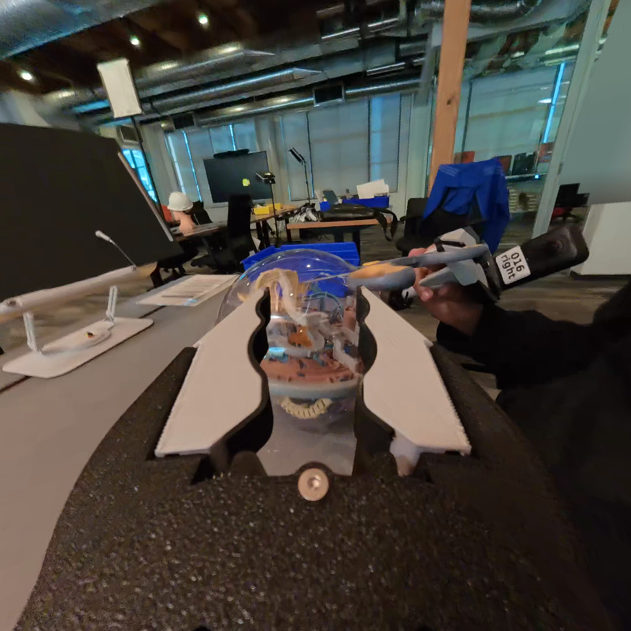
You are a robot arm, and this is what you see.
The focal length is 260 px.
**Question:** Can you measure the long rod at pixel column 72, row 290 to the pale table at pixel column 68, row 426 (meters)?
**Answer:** About 0.242 m, straight-line.

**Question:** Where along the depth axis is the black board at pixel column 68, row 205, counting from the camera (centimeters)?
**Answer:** 50.0 cm, roughly.

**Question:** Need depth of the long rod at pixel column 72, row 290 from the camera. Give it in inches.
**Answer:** The long rod at pixel column 72, row 290 sits about 18.2 in away.

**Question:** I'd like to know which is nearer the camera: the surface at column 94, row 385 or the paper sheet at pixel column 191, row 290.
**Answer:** Looks like the surface at column 94, row 385.

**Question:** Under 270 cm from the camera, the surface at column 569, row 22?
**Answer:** no

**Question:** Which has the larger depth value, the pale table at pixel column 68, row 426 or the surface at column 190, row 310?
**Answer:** Farther: the surface at column 190, row 310

